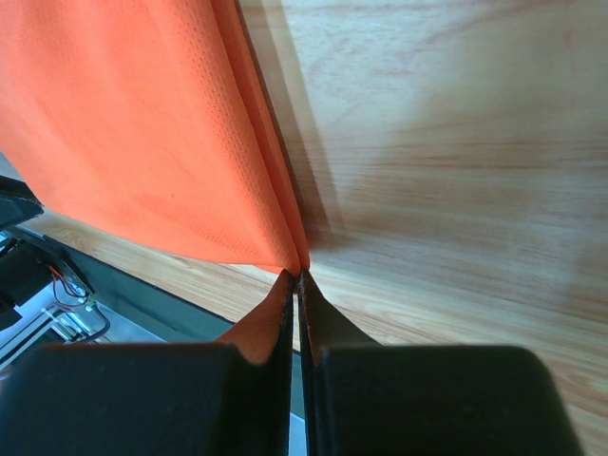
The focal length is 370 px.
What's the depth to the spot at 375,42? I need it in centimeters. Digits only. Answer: 8.2
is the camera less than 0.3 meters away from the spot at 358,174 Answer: Yes.
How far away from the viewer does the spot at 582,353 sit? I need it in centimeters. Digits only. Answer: 10.9
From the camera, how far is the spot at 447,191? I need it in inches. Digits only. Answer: 3.8
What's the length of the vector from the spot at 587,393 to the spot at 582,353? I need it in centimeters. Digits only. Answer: 2.1
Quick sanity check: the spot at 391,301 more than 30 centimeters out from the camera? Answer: No.
